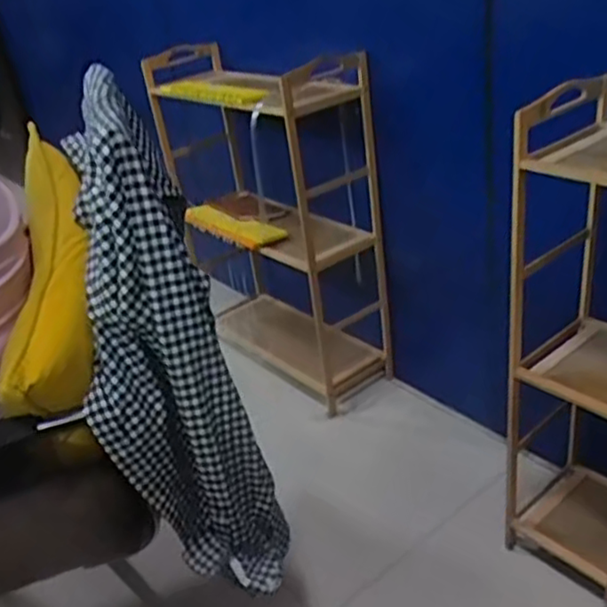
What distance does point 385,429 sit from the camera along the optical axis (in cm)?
165.7

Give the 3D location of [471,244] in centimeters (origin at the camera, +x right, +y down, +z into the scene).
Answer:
(34.4, -12.0, 138.6)

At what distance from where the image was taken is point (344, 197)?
61.84 inches

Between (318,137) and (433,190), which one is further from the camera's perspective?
(318,137)

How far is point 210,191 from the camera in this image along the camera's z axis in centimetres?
191.2

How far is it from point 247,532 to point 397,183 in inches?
31.80

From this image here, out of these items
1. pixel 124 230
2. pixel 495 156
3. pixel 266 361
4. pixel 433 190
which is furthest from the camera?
pixel 266 361

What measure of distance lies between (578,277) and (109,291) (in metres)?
0.788

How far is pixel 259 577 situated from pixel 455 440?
0.788 metres

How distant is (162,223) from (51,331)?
0.569ft

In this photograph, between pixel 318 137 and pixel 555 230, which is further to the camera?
pixel 318 137

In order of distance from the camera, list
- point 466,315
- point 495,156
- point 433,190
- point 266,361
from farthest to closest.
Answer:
1. point 266,361
2. point 466,315
3. point 433,190
4. point 495,156

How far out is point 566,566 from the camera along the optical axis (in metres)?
1.200

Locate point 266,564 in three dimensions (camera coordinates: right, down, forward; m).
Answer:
(-0.051, 0.357, 0.926)

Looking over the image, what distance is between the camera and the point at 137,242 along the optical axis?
29.32 inches

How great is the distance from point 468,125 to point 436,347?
1.979 feet

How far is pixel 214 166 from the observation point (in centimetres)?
190.9

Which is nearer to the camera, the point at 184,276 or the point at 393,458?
the point at 184,276

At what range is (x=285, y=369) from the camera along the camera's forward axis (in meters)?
1.817

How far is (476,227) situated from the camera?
1.342 meters

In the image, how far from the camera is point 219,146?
1.917 meters

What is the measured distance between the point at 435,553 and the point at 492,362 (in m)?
0.447

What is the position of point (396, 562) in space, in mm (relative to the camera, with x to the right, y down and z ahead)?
(210, 583, 1523)
